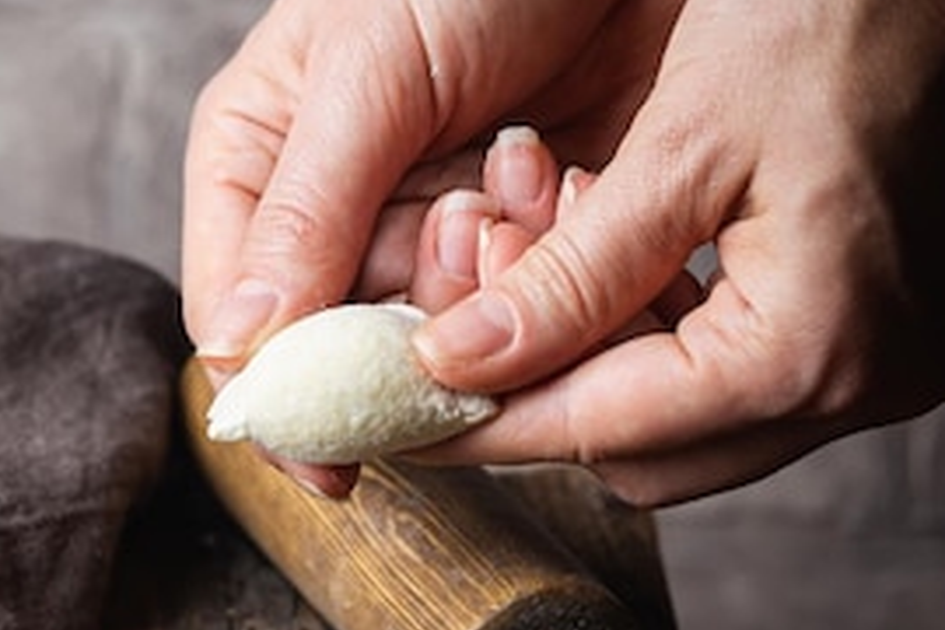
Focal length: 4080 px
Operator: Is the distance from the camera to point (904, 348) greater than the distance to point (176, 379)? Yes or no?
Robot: No
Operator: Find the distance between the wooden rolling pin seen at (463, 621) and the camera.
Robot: 0.938 m
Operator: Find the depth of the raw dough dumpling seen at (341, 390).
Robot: 0.912 m
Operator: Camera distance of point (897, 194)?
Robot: 0.921 m
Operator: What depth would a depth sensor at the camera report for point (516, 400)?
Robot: 0.931 m
